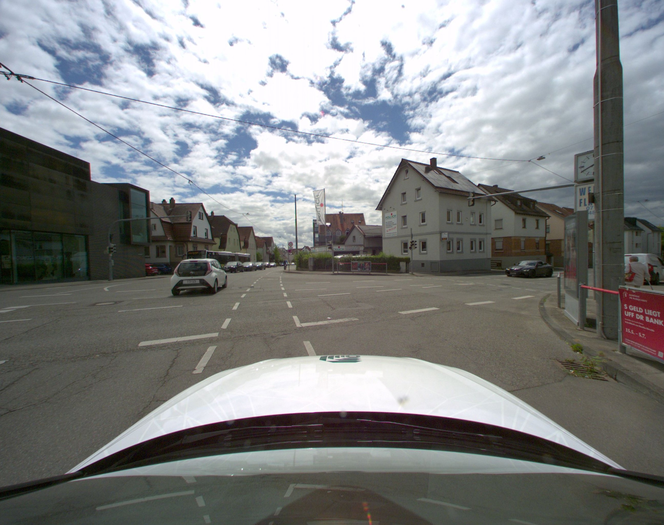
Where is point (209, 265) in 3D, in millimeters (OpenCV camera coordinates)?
(-5051, 164, 9873)

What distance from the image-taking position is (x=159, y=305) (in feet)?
24.3

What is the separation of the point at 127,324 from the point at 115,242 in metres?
25.7

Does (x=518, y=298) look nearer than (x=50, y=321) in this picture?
No

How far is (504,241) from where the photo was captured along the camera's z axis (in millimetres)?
33917

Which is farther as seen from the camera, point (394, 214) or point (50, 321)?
point (394, 214)

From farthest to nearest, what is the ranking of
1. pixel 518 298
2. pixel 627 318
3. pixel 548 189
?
pixel 548 189 > pixel 518 298 > pixel 627 318

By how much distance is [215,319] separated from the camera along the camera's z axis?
5.86 meters

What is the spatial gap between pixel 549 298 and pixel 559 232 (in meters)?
42.2

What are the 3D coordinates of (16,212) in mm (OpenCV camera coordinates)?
(-20742, -3082, 16097)

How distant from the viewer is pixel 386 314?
6967 mm

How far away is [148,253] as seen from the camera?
34644 millimetres

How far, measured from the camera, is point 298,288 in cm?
1145

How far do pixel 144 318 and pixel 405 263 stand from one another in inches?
858

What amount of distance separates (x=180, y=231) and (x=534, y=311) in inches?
1620

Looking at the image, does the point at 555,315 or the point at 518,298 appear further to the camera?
the point at 518,298

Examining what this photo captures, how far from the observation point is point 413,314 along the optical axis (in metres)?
6.92

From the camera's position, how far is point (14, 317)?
5981 mm

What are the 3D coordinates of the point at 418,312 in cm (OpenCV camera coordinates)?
(244, 149, 735)

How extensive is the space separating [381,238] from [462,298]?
29469 millimetres

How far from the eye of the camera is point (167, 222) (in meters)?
35.6

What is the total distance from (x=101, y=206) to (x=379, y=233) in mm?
29726

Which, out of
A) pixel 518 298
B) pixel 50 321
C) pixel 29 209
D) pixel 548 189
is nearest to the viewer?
pixel 50 321
